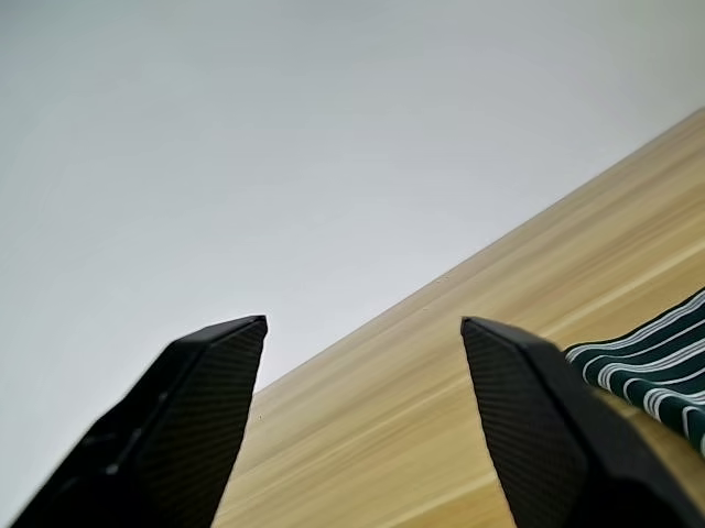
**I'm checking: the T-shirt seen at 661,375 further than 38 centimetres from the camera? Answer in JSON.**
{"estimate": false}

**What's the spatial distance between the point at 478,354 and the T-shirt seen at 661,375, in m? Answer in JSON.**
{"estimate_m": 0.184}

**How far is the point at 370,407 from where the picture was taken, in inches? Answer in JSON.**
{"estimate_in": 14.7}

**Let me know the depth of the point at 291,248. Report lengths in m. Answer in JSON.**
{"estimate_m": 0.595}

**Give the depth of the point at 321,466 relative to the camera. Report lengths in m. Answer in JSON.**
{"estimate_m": 0.332}

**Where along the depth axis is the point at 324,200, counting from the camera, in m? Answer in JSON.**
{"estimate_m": 0.580}

